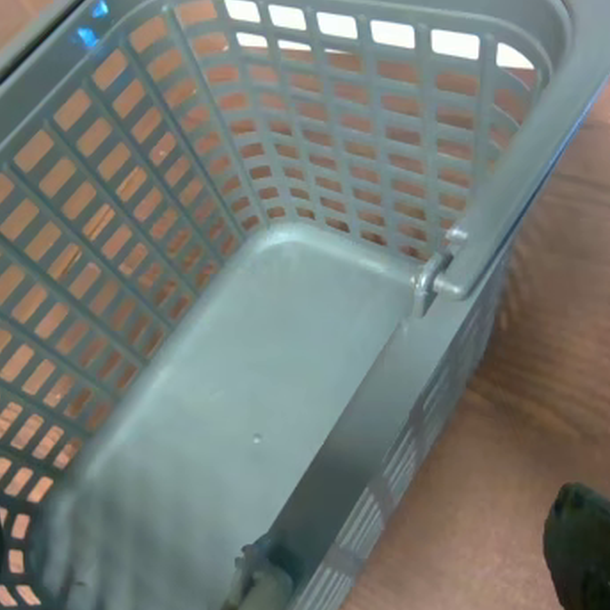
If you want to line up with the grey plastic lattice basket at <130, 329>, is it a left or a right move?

Left

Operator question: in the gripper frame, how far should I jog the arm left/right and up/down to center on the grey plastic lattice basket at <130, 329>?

0.110 m left, 0.140 m down

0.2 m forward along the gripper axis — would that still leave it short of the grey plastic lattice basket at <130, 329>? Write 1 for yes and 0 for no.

1

